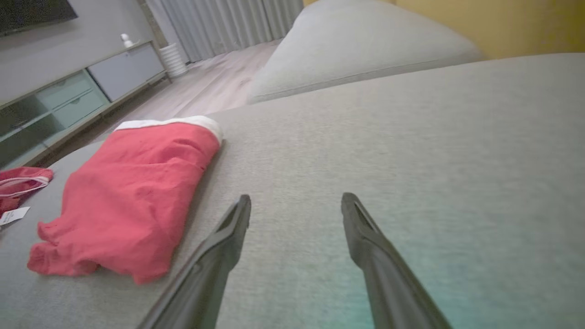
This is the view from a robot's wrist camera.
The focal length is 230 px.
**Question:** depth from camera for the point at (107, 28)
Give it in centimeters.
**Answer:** 225.9 cm

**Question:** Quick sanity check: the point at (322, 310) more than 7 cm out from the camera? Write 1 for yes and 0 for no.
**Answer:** 1

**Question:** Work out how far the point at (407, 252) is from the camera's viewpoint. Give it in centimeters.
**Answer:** 12.9 cm

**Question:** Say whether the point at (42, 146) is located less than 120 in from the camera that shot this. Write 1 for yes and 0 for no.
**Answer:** 1

